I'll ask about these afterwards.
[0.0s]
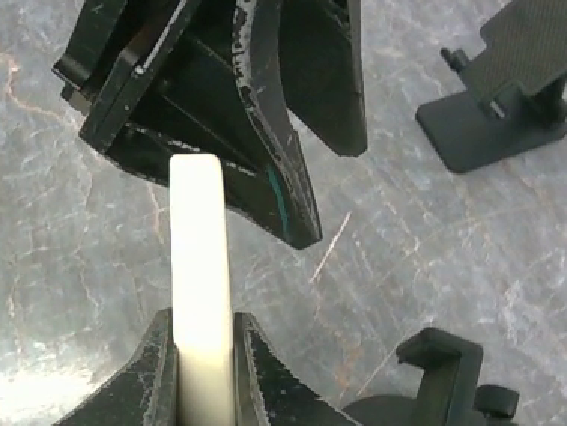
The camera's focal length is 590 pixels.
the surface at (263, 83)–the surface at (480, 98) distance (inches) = 13.3
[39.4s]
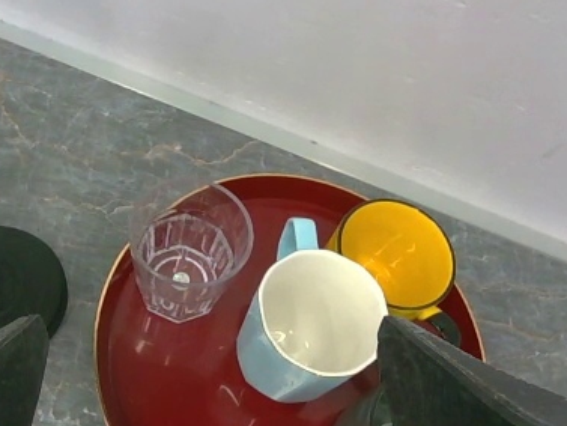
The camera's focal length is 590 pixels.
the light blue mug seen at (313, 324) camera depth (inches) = 16.9
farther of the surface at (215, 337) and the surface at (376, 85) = surface at (376, 85)
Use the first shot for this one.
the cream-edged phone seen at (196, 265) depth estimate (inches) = 4.8
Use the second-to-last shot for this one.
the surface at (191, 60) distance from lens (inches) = 6.5
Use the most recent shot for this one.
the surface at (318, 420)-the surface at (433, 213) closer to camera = surface at (318, 420)
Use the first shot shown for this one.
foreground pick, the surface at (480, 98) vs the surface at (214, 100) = surface at (214, 100)
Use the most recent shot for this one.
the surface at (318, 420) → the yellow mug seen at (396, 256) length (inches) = 5.5
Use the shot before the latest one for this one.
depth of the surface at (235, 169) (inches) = 7.4
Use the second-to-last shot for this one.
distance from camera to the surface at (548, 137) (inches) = 20.6
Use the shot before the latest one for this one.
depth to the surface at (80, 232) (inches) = 17.7
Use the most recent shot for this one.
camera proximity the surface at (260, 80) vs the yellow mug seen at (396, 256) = yellow mug seen at (396, 256)
